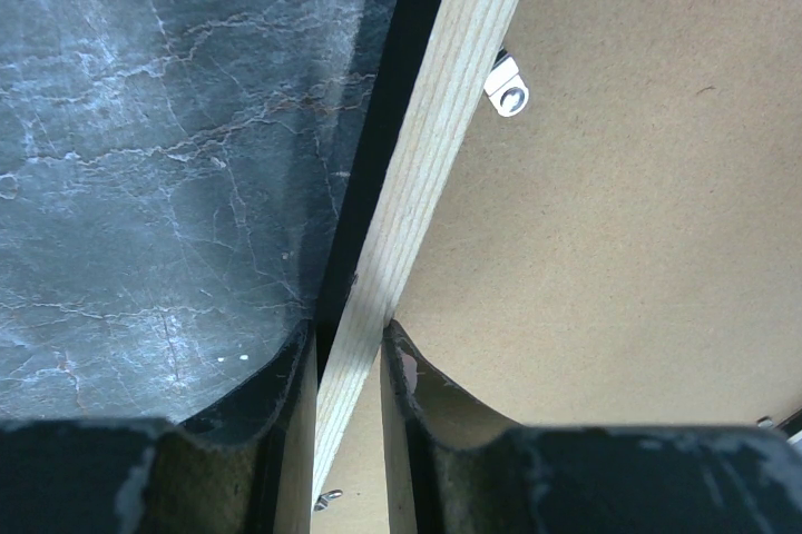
fingertips to the small metal clip at x=504, y=88: 8.0 centimeters
